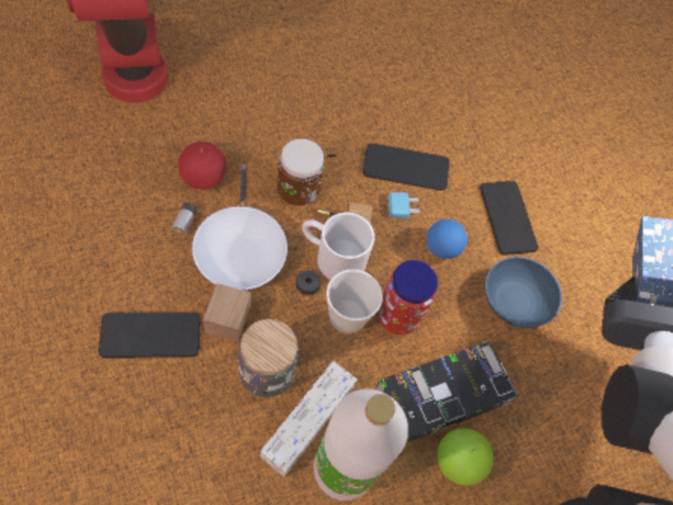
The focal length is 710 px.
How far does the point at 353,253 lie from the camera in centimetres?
117.6

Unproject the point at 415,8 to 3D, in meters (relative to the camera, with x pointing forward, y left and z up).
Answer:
(1.469, -0.162, 0.504)

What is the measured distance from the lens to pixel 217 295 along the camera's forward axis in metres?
1.060

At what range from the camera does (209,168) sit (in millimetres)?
1150

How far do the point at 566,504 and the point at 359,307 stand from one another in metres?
0.404

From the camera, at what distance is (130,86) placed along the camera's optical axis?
49.15 inches

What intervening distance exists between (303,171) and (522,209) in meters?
0.400

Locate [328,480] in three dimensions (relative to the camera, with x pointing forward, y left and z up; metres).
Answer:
(0.927, 0.010, -0.296)

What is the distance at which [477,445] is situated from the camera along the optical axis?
3.225 feet

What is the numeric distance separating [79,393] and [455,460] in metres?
0.543

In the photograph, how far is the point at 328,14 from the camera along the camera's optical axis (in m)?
1.434

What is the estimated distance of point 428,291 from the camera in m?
1.015

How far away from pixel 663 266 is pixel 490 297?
11.77 inches

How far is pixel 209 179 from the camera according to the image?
1158 mm

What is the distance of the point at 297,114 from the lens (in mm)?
1305

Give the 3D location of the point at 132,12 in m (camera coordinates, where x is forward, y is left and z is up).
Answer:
(0.965, 0.282, 0.331)
